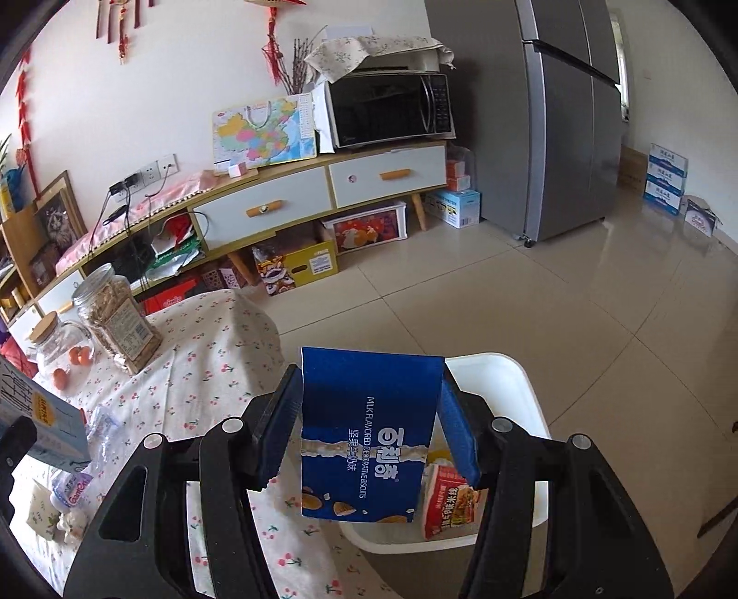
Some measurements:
distance camera point [441, 136]
Around 939 mm.

How distant is point [242, 109] from the sideboard @ [322, 193]? Not visible? Then just say none.
Around 510 mm.

camera to point [303, 185] distance pls
Around 886 mm.

How much distance lies between the flat blue biscuit box @ [370, 438] and point [217, 273], point to point? Not visible? Then just say none.
Around 1115 mm.

Point to a white trash bin, then give the depth in millimeters. Not visible? Then just say none.
[520, 392], 293 mm

